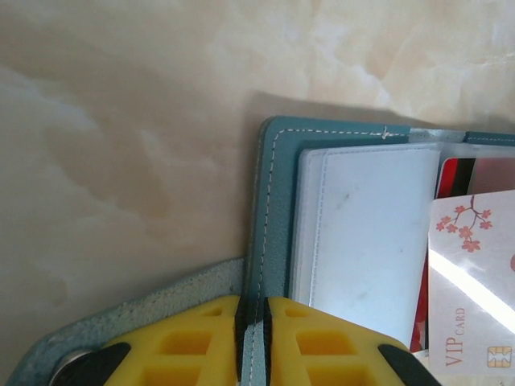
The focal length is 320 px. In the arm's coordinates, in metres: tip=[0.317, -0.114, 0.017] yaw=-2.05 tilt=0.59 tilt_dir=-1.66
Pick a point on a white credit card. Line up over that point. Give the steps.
White credit card: at (475, 266)
Spot straight below the gripper: (254, 311)
Gap right in the image ~ 0.090 m
Gap up in the image ~ 0.000 m
Image right, in the arm's axes = (cos(yaw), sin(yaw)) = (cos(-2.05), sin(-2.05)) = (-0.461, -0.887)
Image up, in the arm's axes = (-sin(yaw), cos(yaw)) = (0.887, -0.461)
Move = gap right * image right + gap up * image up = 0.090 * (-0.461, -0.887) + 0.000 * (0.887, -0.461) = (-0.041, -0.080) m
Target = tip + move = (0.317, -0.114) + (-0.041, -0.080) = (0.276, -0.194) m
Length of the move = sqrt((-0.041)**2 + (-0.080)**2) = 0.090 m
Lined up before the move (within 0.02 m)? 0.090 >= 0.02, so no
